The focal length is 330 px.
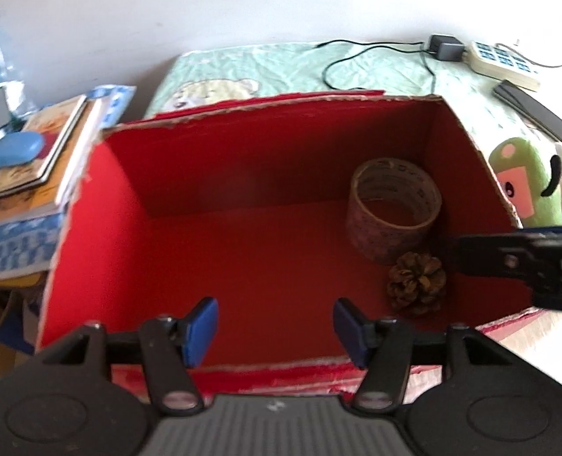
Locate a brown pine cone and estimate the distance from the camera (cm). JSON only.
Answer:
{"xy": [417, 284], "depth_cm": 24.2}

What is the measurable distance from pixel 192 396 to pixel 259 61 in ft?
1.835

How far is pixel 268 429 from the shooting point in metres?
0.052

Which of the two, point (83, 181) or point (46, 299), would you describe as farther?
point (83, 181)

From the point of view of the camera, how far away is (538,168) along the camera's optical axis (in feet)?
0.699

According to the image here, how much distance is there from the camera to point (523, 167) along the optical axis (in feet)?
0.732

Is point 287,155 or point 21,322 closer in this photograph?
point 287,155

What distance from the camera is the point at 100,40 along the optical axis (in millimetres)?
518

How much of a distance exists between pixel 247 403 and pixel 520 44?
75.1 cm

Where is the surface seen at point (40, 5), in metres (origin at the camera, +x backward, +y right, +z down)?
(-0.413, -0.489, -0.451)

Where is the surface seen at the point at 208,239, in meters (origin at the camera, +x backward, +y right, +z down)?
(-0.322, -0.071, 0.011)

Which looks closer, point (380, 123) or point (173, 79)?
point (380, 123)

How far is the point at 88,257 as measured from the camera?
20.7cm

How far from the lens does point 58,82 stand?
0.576m

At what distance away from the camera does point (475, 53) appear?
47.0 cm

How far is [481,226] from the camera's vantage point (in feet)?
0.674

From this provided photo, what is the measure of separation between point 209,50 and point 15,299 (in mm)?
817

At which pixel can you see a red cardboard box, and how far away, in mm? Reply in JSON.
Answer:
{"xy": [224, 160], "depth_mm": 279}

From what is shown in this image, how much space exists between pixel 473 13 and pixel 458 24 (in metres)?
0.044
